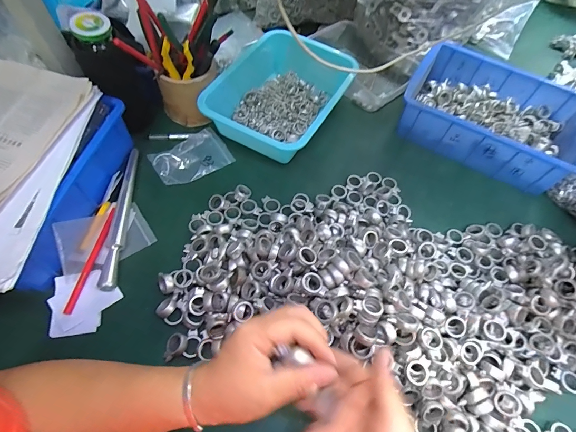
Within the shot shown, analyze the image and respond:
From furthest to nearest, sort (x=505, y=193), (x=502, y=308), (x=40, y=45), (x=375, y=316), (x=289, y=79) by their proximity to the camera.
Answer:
(x=289, y=79) → (x=505, y=193) → (x=40, y=45) → (x=502, y=308) → (x=375, y=316)

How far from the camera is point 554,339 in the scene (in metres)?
0.40

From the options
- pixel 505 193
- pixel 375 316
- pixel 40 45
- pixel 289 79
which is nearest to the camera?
pixel 375 316

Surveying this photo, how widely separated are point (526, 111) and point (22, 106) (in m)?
0.84

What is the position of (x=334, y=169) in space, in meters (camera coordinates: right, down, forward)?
(0.084, -0.081, 0.574)

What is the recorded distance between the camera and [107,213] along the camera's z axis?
48.9 cm

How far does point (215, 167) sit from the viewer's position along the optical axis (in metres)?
0.55

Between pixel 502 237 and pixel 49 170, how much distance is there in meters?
0.65

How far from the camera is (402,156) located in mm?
596

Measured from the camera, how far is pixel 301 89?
0.63 m

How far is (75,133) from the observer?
45.0 centimetres

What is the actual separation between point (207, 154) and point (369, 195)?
281 millimetres

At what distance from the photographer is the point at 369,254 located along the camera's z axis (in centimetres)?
44.0

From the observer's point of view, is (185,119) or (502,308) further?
(185,119)

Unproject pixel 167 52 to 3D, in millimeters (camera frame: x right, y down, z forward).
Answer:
(-173, -235, 474)

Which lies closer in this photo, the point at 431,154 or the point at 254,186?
the point at 254,186

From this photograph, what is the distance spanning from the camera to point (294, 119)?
1.952 ft

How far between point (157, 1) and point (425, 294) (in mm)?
623

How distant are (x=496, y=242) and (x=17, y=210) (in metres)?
0.66

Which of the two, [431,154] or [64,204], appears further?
[431,154]

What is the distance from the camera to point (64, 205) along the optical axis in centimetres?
42.4

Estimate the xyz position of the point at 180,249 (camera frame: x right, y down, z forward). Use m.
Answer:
(-0.154, 0.049, 0.460)

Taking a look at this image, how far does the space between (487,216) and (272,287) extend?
0.39 meters
